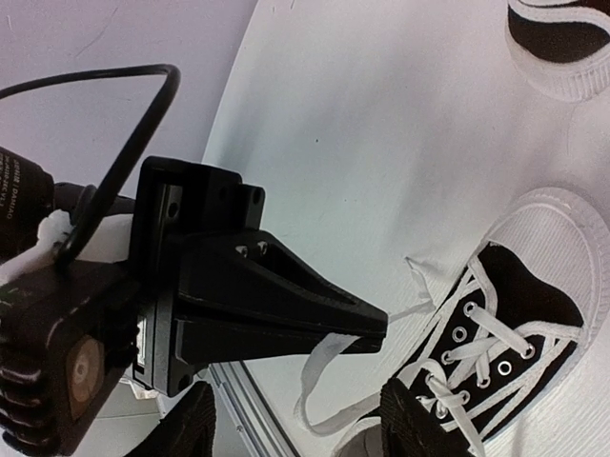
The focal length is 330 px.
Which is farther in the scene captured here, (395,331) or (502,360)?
(395,331)

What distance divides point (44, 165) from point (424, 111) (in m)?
0.65

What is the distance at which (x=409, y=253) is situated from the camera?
0.843ft

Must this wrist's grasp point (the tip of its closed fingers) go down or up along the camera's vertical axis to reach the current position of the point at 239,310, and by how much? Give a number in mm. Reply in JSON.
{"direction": "up", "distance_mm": 22}

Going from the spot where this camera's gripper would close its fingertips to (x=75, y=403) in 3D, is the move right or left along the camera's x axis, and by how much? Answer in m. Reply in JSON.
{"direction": "left", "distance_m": 0.053}

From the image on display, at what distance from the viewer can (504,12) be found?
183mm

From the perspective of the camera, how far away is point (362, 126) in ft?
1.00

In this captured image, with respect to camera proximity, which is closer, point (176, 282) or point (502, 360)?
point (176, 282)

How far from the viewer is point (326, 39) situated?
360 millimetres

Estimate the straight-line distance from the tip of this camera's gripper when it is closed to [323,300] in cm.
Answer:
3.6

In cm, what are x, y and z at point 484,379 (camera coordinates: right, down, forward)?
(10.5, 8.5, 15.1)

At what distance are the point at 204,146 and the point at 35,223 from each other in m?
0.57

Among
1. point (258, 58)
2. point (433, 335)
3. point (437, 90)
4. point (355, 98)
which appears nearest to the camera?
point (433, 335)

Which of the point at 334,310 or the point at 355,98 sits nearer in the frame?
the point at 334,310

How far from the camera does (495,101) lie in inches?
7.82

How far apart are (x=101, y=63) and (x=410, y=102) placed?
53.5cm

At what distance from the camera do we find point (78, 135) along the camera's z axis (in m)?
0.51

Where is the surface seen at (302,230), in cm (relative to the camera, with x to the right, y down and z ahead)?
(0.5, 0.2, 37.0)

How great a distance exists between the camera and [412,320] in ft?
0.81

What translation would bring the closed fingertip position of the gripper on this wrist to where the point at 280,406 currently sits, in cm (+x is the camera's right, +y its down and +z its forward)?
(-2.5, 17.7, 28.8)

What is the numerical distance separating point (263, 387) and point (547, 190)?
1.331ft

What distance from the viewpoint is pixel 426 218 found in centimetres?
24.6

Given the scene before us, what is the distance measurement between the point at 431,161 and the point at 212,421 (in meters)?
0.23

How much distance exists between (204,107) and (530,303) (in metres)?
0.63

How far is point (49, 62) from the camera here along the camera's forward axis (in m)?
0.41

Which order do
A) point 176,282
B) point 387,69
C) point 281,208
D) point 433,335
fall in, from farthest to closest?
point 281,208 → point 387,69 → point 433,335 → point 176,282

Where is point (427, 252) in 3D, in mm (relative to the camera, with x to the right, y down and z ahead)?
(101, 18, 243)
